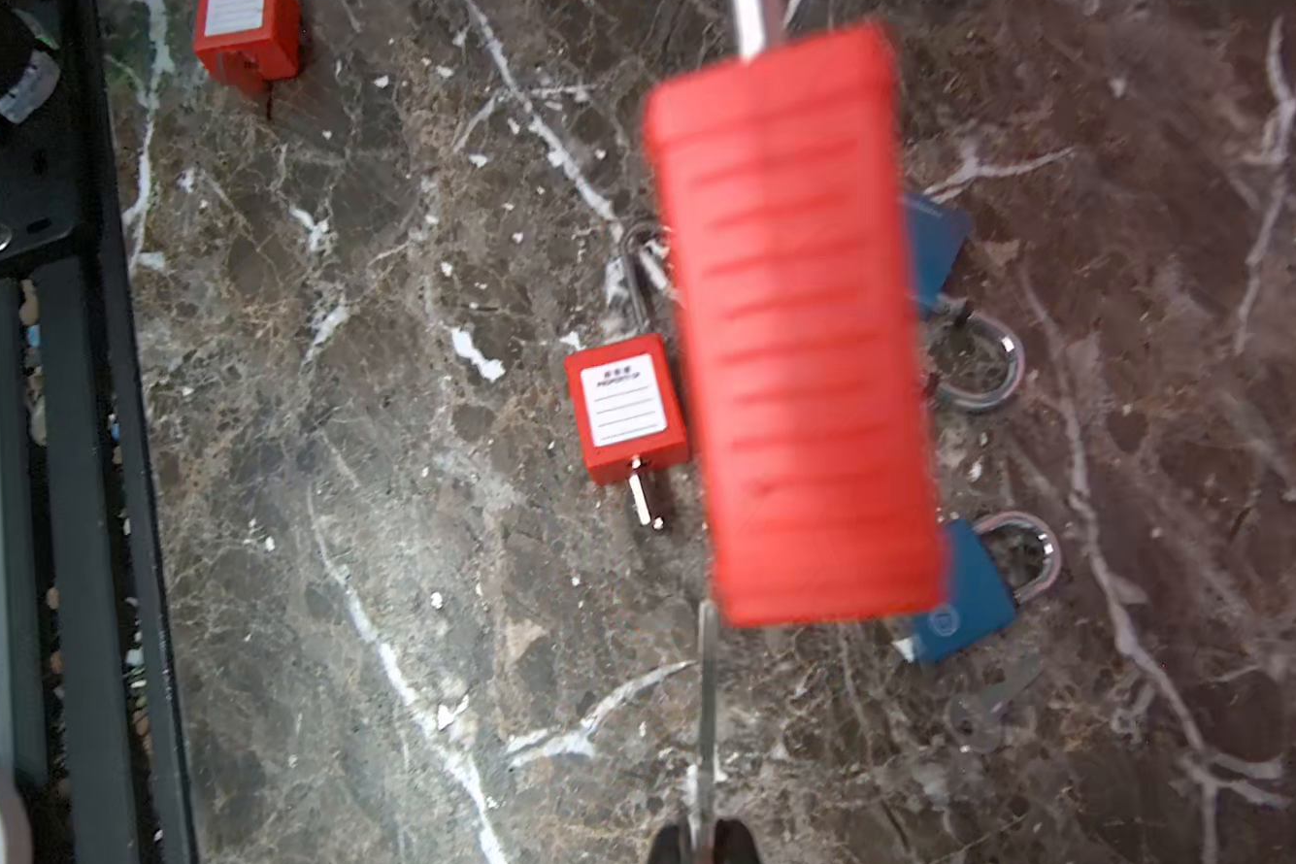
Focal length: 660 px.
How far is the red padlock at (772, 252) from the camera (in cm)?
5.4
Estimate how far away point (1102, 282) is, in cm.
27.3
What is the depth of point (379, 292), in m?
0.288
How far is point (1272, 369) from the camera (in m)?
0.259
